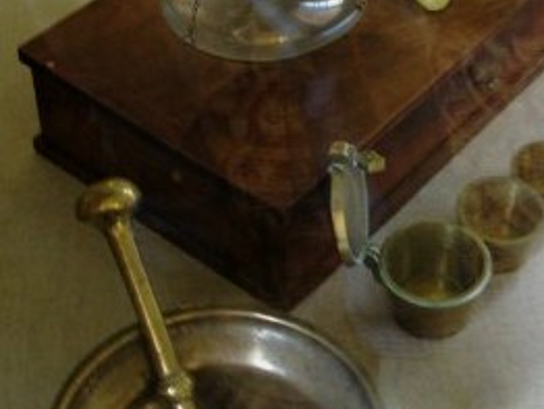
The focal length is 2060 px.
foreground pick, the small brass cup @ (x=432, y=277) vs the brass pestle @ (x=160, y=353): the brass pestle
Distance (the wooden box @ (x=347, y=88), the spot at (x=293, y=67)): 2.7 centimetres
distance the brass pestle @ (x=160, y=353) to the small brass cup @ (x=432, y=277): 16.4 centimetres
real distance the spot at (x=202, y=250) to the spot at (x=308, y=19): 11.6 centimetres
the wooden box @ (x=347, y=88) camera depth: 93.8 centimetres
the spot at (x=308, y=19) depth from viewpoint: 94.9 centimetres
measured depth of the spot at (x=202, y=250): 93.7 centimetres
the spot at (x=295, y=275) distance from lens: 91.9 centimetres
